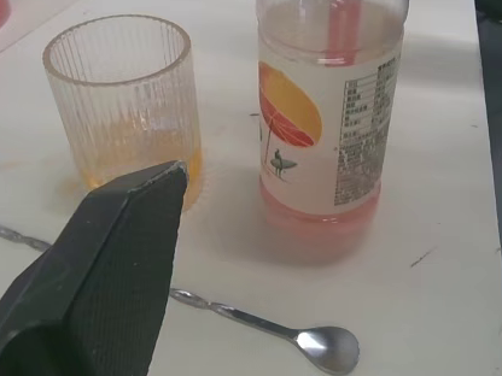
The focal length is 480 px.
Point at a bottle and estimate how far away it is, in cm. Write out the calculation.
Pixel: (333, 0)
Endpoints: (260, 47), (400, 47)
Span in the image = 400 - 260 = 140 px
Physical span: about 5.6 cm
Distance from the camera = focal length * physical span / span in the image = 480 * 5.6 / 140 = 19.2 cm
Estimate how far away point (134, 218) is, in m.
0.072
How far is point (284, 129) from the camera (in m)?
0.206
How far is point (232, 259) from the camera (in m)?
0.248
